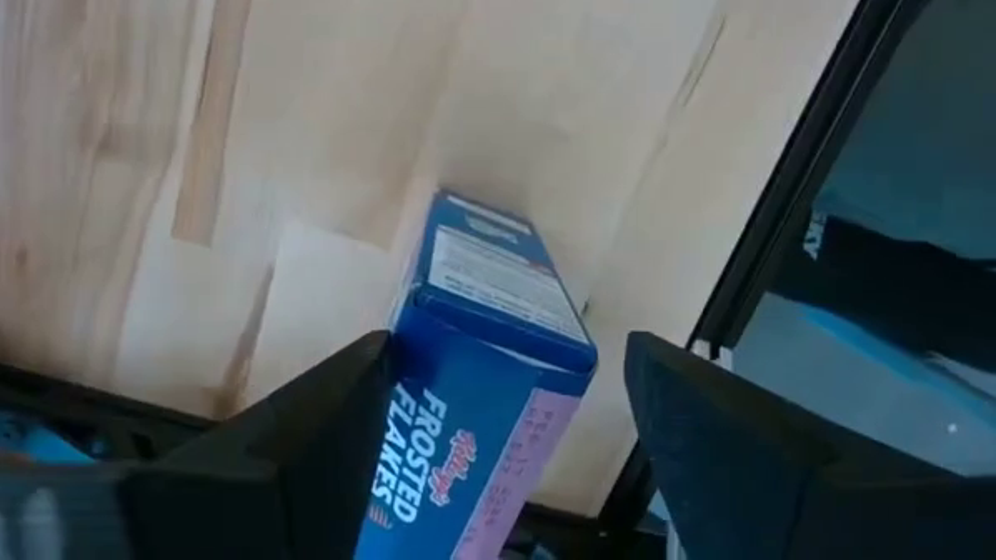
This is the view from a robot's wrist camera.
The sideways and vertical offset from the gripper's axis to the black frame rail at (796, 210) is 4.9 inches right and 0.1 inches up.
In the gripper's forward direction, the gap from the tips to the black frame rail at (796, 210) measures 4.7 inches.
